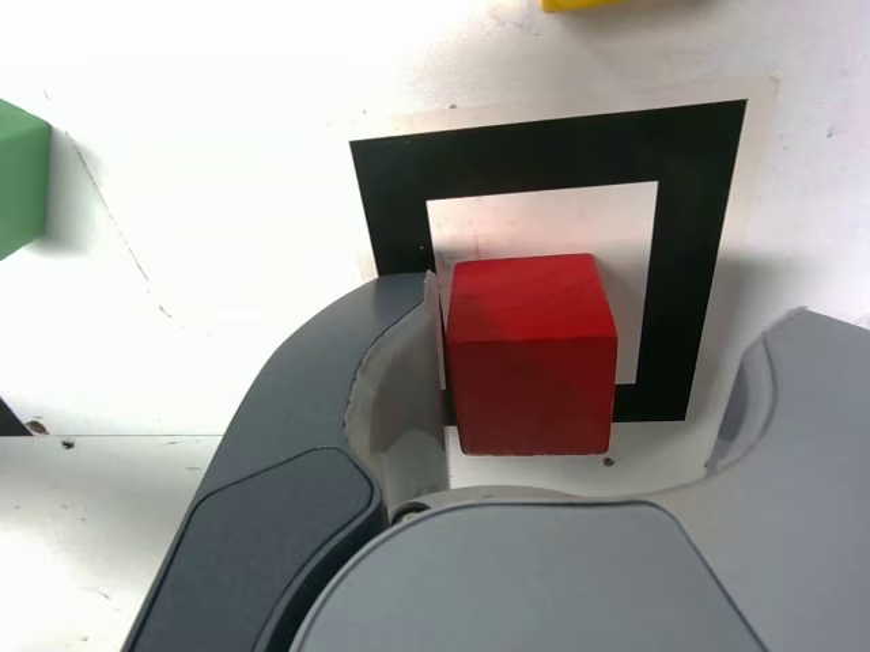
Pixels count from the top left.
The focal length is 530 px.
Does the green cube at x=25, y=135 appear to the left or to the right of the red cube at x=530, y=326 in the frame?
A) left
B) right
A
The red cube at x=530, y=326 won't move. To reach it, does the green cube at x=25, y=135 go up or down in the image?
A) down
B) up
A
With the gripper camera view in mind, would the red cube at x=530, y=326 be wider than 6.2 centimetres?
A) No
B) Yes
A
